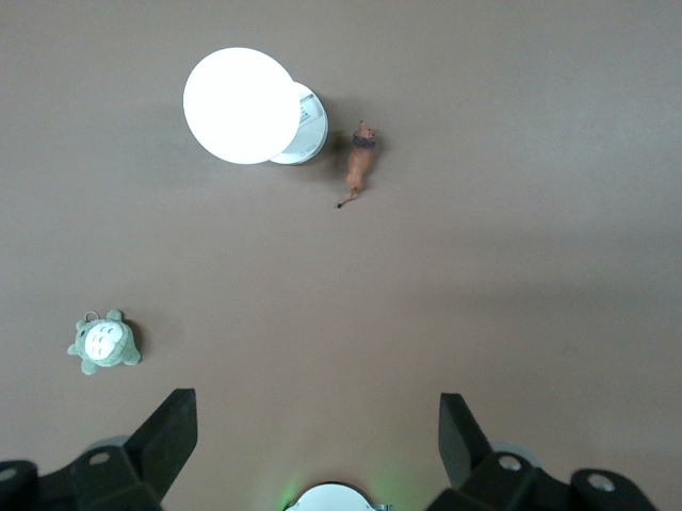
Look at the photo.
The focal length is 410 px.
### Which is the closer of the two, the spot at (361, 160) or point (57, 414)? Return JSON.
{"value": "spot at (361, 160)"}

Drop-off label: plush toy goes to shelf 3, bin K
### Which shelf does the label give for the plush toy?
Shelf 3

### How far into the scene is point (354, 333), counting from the camera in cm? No need to be exact. Return JSON.
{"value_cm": 69}

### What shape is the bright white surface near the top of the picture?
Round, like a circle

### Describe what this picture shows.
A view past two black gripper fingers shows a plain greyish-brown surface holding a small grey-green plush with a ring, a tan animal figure with a dark band at its neck, and some round white objects.

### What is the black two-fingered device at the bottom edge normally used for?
It is used to grip and pick up objects.

### What's the camera depth reading for point (299, 311) in cm? No need to be exact. Return JSON.
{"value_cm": 69}

